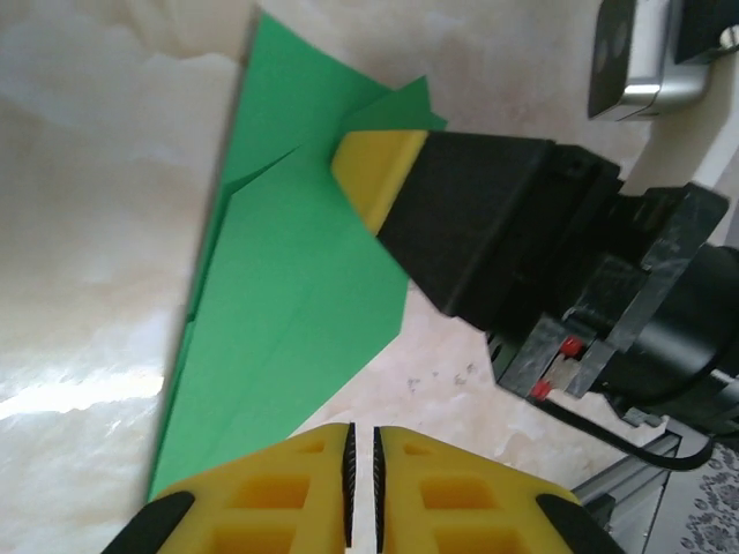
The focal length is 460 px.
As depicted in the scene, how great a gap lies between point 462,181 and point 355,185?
3.7 centimetres

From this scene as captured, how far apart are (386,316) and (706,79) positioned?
13.6cm

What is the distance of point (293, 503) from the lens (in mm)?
75

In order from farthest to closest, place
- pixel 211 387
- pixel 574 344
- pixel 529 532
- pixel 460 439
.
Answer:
1. pixel 460 439
2. pixel 211 387
3. pixel 574 344
4. pixel 529 532

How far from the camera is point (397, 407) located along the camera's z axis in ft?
0.74

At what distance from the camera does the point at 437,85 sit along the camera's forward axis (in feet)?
0.62

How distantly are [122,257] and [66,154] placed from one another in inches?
1.23

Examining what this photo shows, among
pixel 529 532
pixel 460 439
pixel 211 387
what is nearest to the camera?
pixel 529 532

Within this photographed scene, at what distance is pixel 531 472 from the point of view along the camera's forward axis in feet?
1.13

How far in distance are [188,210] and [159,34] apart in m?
0.05

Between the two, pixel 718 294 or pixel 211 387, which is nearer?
pixel 718 294

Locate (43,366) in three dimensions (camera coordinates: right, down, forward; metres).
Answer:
(-0.090, 0.024, 0.127)

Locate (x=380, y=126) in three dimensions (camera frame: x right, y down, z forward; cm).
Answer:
(0.7, -5.9, 17.3)

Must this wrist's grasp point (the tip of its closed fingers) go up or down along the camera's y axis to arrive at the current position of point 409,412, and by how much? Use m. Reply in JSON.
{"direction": "down", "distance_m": 0.033}

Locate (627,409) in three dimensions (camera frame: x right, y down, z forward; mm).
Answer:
(88, 43, 150)

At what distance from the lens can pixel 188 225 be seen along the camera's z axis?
0.465 ft

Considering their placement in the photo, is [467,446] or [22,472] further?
[467,446]

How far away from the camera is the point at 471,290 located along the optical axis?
0.14 m

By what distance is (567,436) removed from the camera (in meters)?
0.37

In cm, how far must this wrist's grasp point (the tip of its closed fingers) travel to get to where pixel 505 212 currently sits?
7.6

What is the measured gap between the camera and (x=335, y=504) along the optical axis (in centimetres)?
6.3

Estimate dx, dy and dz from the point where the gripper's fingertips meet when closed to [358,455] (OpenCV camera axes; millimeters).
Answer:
(-2, 50, 124)

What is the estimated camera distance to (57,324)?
126 millimetres

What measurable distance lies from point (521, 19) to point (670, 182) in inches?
4.91

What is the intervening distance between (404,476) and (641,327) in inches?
2.93

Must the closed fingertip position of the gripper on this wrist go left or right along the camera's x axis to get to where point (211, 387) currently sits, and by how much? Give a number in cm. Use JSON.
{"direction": "left", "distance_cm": 5.4}
